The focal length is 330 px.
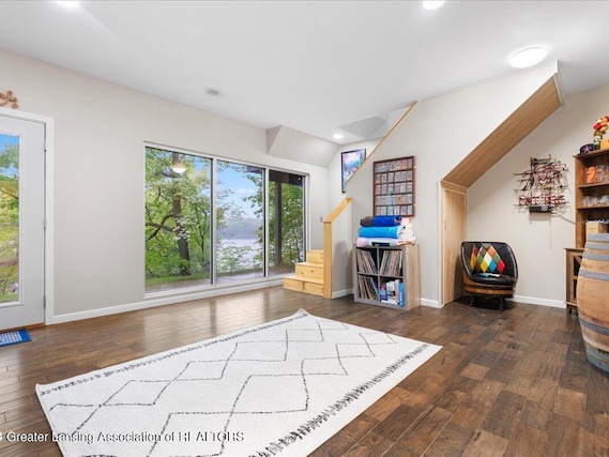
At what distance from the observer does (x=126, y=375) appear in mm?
2211

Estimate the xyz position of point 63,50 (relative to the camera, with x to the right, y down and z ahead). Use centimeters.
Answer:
(-230, -170, 319)

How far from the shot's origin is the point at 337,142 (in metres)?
6.33

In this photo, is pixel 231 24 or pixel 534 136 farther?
pixel 534 136

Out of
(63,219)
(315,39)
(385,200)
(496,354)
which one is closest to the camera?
(496,354)

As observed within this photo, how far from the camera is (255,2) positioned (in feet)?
8.11

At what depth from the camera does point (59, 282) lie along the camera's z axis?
3498 mm

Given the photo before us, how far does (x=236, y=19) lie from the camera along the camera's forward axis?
105 inches

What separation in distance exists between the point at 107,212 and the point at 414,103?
13.1ft

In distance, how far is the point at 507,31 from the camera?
272 centimetres

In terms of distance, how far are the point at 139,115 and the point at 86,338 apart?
104 inches

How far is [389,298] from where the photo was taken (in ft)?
13.2

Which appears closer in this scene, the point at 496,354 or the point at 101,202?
the point at 496,354

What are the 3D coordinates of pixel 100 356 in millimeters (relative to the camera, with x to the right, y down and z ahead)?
(-1565, 985, 2554)

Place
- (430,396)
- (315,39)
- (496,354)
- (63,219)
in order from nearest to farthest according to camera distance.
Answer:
(430,396) < (496,354) < (315,39) < (63,219)

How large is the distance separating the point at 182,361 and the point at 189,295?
2.25 metres

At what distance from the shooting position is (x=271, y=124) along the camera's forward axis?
5270 millimetres

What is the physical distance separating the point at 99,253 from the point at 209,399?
2.69 metres

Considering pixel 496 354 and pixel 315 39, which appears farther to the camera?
pixel 315 39

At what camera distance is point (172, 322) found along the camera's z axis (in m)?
3.47

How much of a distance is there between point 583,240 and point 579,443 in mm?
3066

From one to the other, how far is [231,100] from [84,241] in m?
2.43

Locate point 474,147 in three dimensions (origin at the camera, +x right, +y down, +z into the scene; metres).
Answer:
(1.96, -0.94, 3.69)
